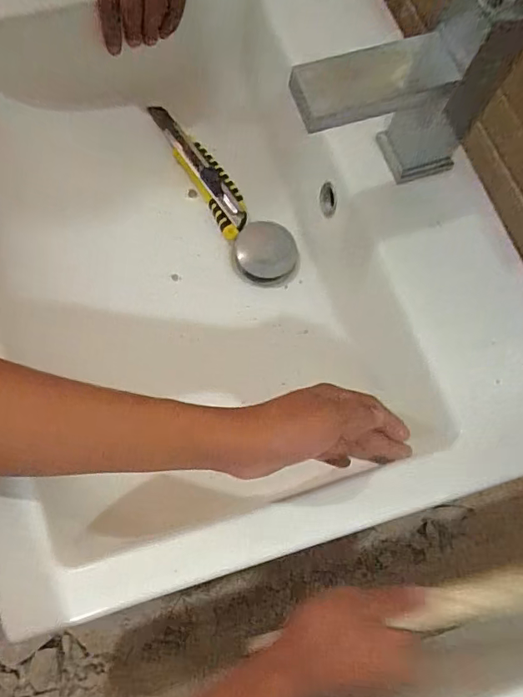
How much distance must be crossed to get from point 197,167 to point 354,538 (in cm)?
43.1

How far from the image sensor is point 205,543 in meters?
0.310

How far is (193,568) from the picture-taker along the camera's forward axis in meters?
0.304

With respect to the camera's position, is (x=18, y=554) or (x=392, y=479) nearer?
(x=18, y=554)

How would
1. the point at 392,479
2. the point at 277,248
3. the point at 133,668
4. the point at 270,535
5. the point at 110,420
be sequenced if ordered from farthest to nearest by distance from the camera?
1. the point at 277,248
2. the point at 133,668
3. the point at 392,479
4. the point at 270,535
5. the point at 110,420

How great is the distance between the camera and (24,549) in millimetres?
292

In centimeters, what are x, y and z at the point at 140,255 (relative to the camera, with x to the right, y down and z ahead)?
(-13.1, -9.6, 51.2)

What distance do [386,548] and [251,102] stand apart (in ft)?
1.572

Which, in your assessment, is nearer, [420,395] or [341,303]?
[420,395]

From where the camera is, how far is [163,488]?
1.304 feet

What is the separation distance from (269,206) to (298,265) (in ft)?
0.370

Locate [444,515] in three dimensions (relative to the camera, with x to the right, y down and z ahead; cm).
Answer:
(18.7, 17.8, 51.3)

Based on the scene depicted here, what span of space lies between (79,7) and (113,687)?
2.134ft

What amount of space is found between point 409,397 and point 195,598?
27.3 cm

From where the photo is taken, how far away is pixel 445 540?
50.4cm

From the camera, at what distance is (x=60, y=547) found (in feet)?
0.997

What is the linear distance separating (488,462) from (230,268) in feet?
0.999

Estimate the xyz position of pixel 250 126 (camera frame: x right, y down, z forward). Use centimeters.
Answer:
(-1.7, -23.3, 55.3)

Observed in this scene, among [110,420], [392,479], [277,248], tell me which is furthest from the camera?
[277,248]

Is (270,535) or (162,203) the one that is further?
(162,203)

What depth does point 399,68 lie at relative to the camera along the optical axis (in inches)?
13.98

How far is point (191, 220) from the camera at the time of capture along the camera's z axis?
53.9 cm

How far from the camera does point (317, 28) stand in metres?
0.566
